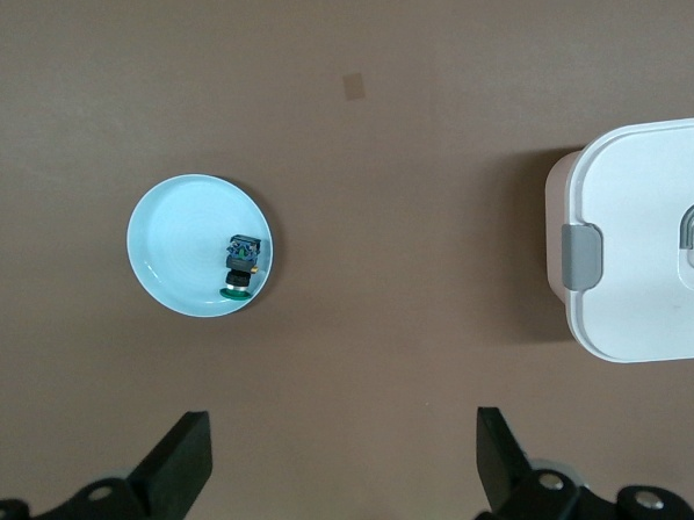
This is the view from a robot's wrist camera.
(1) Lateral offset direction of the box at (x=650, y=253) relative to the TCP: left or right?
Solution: I'd say right.
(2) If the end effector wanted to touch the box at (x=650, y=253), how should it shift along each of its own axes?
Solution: Move 27.2 cm right, 3.2 cm up and 26.4 cm forward.
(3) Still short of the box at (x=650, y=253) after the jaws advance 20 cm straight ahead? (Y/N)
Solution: Y
